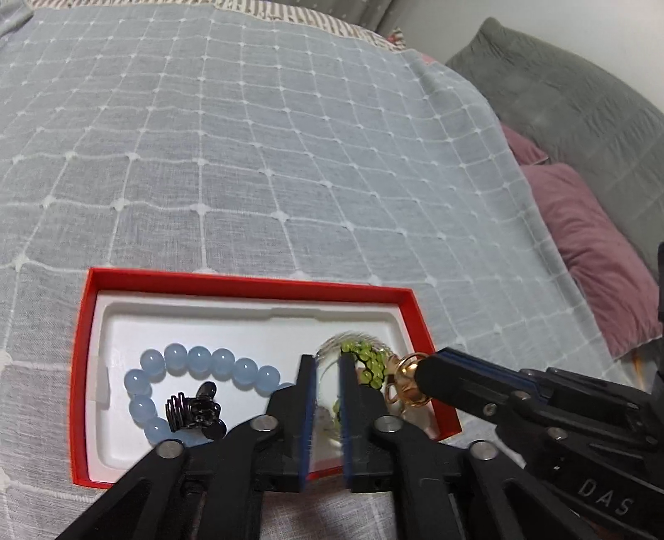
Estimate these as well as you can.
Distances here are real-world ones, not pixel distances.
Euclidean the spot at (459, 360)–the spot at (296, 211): 0.211 metres
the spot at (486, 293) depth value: 0.338 metres
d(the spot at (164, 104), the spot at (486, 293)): 0.492 metres
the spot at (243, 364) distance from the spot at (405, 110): 0.647 metres
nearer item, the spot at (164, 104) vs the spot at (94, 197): The spot at (94, 197)
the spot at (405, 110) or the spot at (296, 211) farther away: The spot at (405, 110)
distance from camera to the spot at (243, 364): 0.130 metres
